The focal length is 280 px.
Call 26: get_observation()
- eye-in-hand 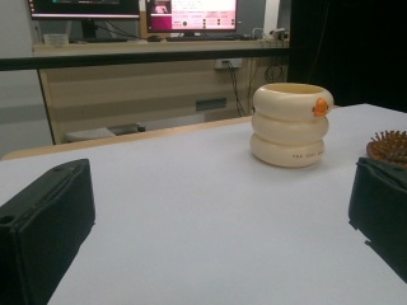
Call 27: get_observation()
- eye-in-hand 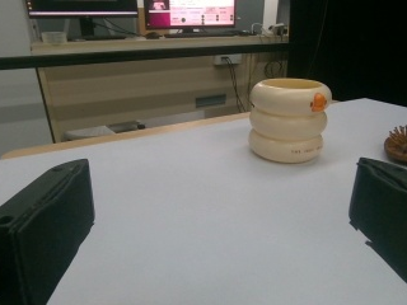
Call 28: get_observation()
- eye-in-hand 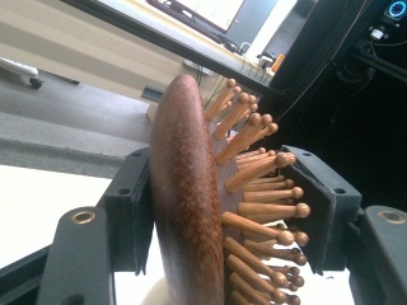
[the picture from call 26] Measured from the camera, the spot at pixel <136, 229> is 10 in away.
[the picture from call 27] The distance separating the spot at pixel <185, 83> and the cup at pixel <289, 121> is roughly 52 in.
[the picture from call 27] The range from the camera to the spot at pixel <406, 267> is 3 in.
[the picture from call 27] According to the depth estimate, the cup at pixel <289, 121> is 14 in from the camera.
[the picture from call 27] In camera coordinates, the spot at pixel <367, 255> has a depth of 9 in.
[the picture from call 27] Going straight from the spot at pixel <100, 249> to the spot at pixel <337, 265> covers 7 in.
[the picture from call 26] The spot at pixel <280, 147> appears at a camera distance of 14 in.
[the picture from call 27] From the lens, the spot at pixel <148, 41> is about 57 in away.
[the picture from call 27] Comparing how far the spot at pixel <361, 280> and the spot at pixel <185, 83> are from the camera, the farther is the spot at pixel <185, 83>.
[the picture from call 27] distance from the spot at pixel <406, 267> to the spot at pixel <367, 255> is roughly 7 in
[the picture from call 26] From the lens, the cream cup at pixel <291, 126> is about 14 in away.
